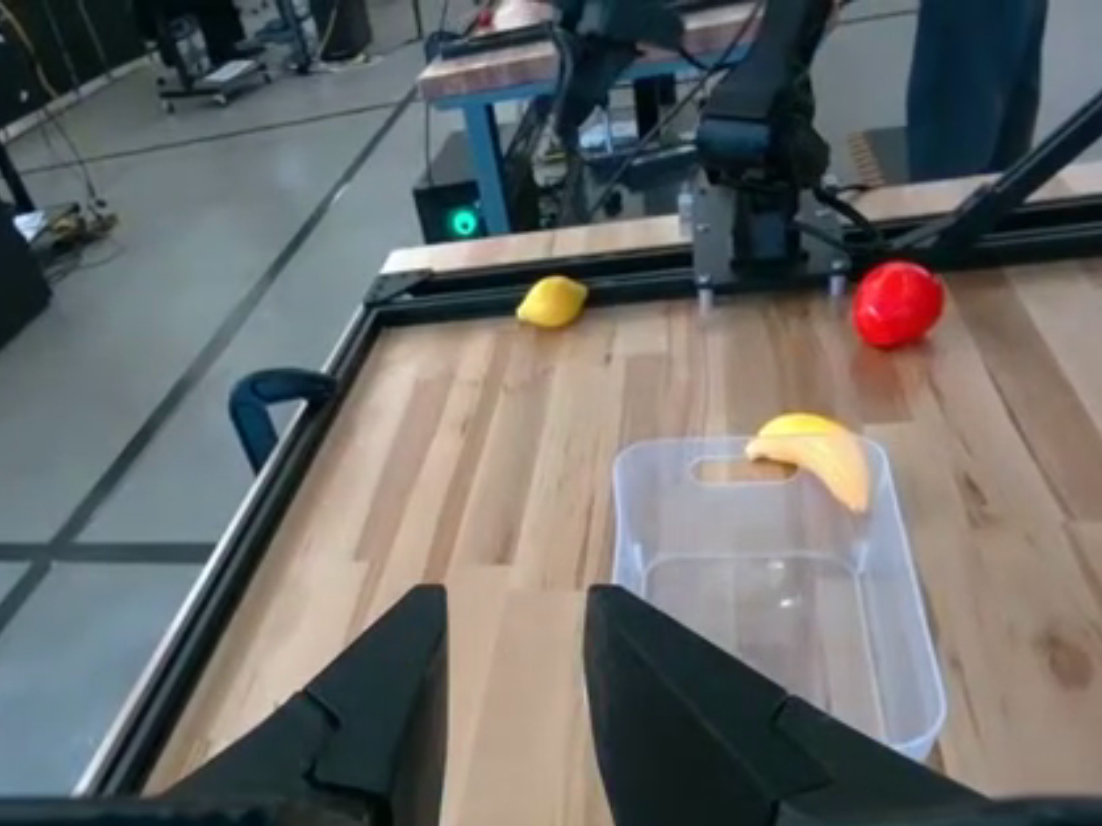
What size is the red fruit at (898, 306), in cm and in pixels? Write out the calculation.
Physical span: about 6.2 cm
Edges: (898, 261), (898, 345)
Span in the image = 345 - 261 = 84 px
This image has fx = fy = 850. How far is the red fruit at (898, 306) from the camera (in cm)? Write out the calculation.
Depth = focal length * physical span / span in the image = 850 * 6.2 / 84 = 62.7 cm
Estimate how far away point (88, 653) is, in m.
2.002
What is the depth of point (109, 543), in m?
2.344
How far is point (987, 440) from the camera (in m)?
0.546
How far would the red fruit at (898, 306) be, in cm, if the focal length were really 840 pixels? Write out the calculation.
Depth = focal length * physical span / span in the image = 840 * 6.2 / 84 = 62.0 cm
